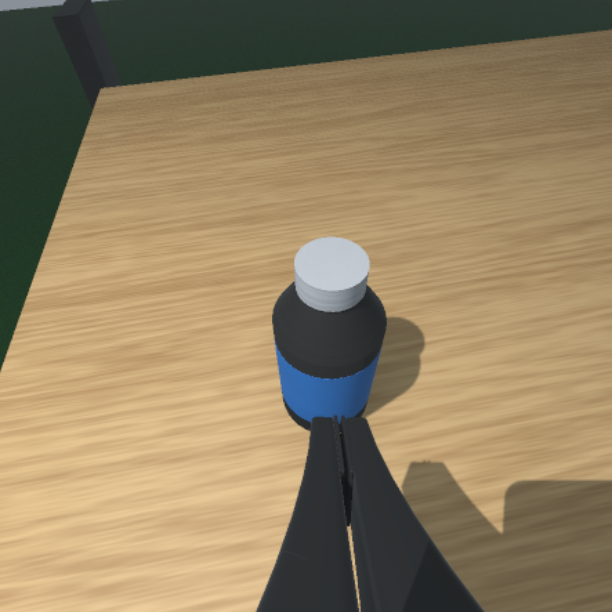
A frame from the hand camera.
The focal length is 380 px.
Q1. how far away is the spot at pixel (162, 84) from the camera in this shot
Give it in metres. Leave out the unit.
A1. 0.545

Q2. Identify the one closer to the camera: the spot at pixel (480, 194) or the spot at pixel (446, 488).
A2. spot at pixel (446, 488)

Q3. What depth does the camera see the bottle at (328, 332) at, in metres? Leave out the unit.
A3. 0.158

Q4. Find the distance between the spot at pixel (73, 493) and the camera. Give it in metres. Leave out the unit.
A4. 0.208

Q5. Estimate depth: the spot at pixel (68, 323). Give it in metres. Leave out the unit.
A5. 0.279

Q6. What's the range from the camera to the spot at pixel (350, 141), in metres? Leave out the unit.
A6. 0.433

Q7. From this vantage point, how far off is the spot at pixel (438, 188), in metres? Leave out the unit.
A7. 0.375

